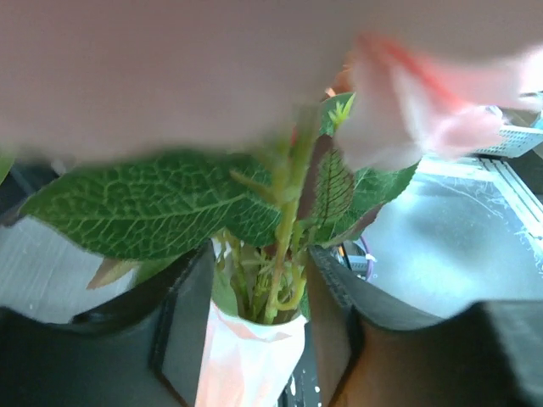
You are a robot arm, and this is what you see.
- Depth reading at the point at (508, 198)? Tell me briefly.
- Depth: 783 mm.
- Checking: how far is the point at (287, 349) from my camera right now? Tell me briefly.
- It's about 227 mm away.
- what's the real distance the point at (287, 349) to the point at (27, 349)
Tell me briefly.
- ~206 mm
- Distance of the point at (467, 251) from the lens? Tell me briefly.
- Its depth is about 637 mm.
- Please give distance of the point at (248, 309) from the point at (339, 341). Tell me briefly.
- Somewhere around 126 mm.
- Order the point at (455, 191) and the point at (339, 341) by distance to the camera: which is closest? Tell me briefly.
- The point at (339, 341), it seems.
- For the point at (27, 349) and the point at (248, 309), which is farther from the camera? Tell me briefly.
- Probably the point at (248, 309).
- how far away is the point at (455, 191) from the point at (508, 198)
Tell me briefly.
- Around 125 mm, point to point.
